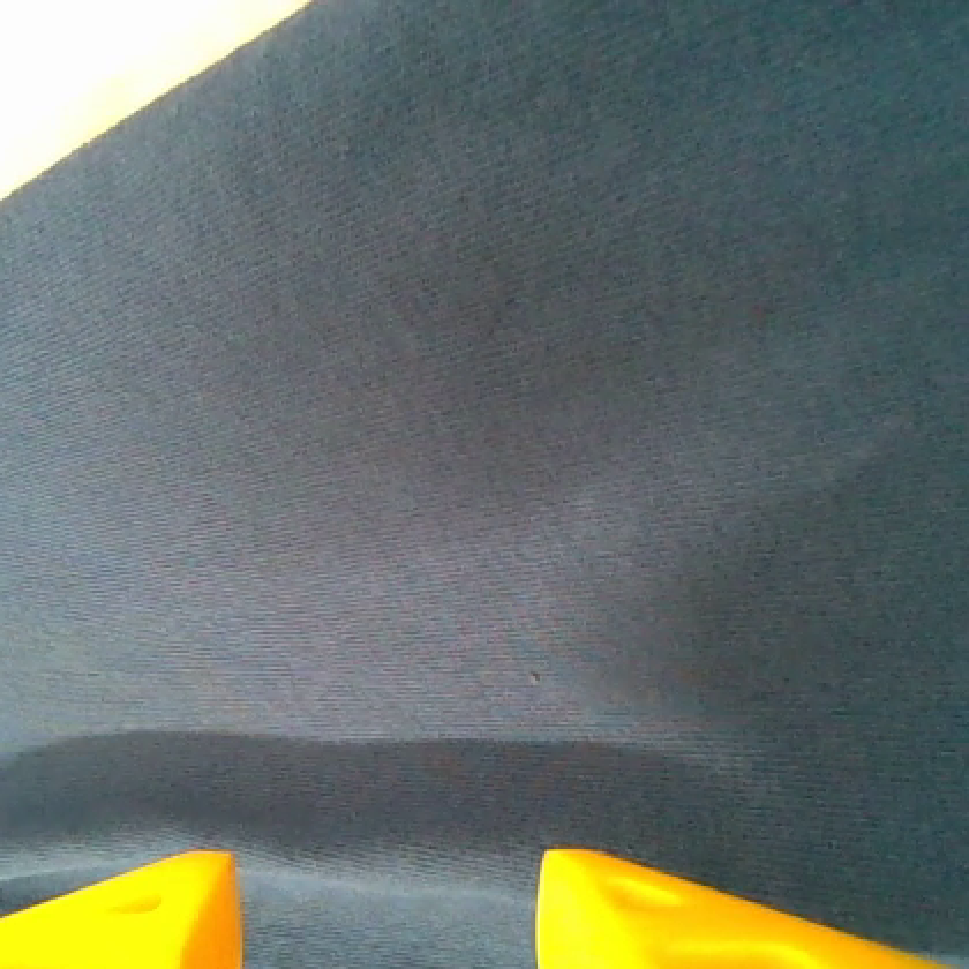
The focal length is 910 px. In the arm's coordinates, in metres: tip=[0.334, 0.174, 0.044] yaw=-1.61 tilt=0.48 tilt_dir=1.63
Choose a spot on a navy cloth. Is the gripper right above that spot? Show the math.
Navy cloth: pixel (508, 432)
Going straight down, the gripper lands at: (504, 711)
Error right in the image: about -0.002 m
Error up in the image: about 0.040 m
Image right, in the arm's axes = (cos(yaw), sin(yaw)) = (cos(-1.61), sin(-1.61)) = (-0.039, -0.999)
Image up, in the arm's axes = (-sin(yaw), cos(yaw)) = (0.999, -0.039)
Move = error right * image right + error up * image up = -0.002 * (-0.039, -0.999) + 0.040 * (0.999, -0.039) = (0.040, 0.000) m
Target = tip + move = (0.334, 0.174) + (0.040, 0.000) = (0.374, 0.174) m
Distance to move = sqrt(0.040^2 + 0.000^2) = 0.040 m
Lined up (within 0.02 m)? 0.040 >= 0.02, so no
